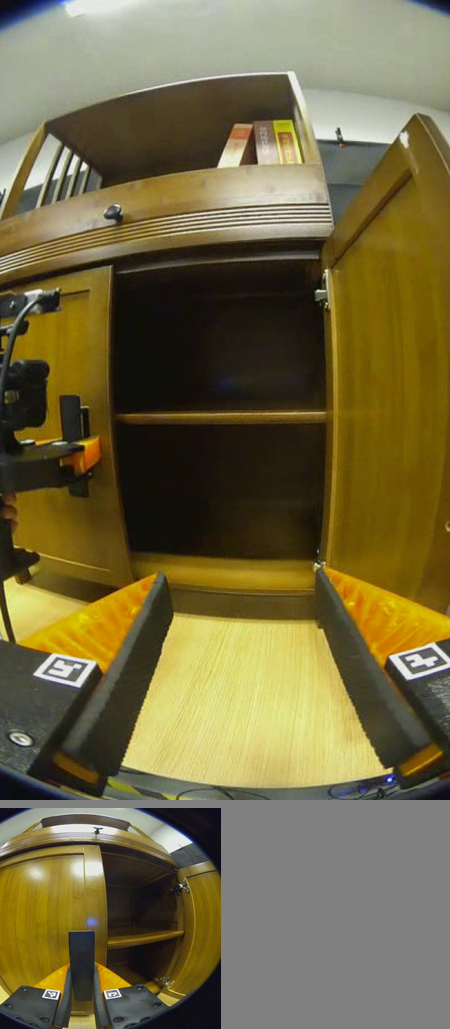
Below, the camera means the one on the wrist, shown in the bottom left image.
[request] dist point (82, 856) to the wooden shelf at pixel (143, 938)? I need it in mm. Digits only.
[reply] 228
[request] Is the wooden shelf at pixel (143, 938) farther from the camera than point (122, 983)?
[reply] Yes.
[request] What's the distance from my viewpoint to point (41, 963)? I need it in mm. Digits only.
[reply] 124
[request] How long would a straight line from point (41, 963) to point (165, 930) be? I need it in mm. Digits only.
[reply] 410
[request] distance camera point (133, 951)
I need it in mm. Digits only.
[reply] 601
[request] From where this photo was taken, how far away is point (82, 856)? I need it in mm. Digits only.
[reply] 155
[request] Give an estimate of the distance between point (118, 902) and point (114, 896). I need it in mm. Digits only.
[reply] 46
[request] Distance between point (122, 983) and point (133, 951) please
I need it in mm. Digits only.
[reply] 558
